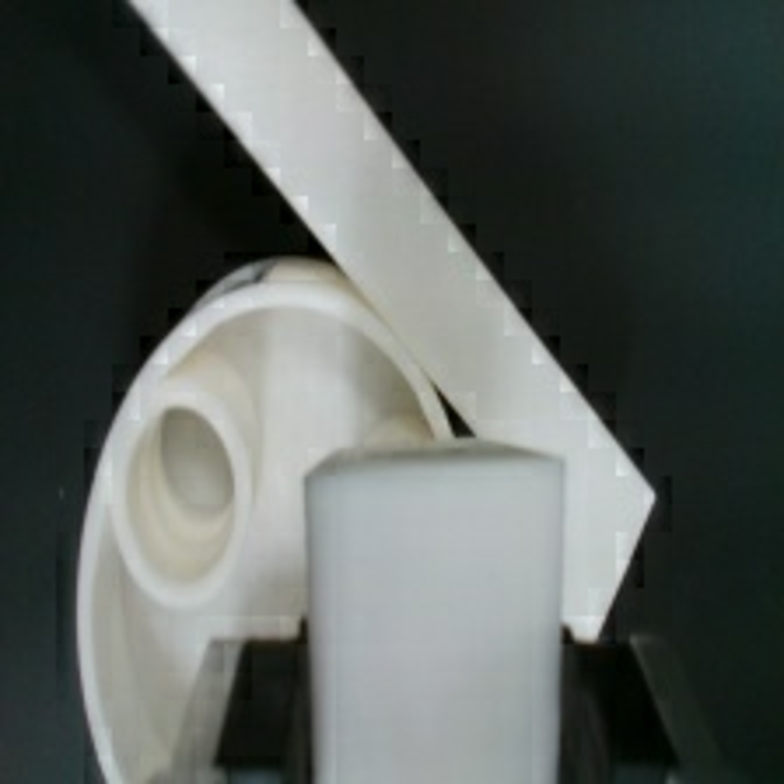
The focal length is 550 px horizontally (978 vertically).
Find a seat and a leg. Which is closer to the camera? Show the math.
Seat: at (159, 474), depth ≈ 14.6 cm
Leg: at (432, 603), depth ≈ 7.7 cm
Depths: 7.7 < 14.6
Closer to the camera: leg
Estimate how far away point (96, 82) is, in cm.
14.5
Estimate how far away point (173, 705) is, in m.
0.160
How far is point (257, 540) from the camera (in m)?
0.159
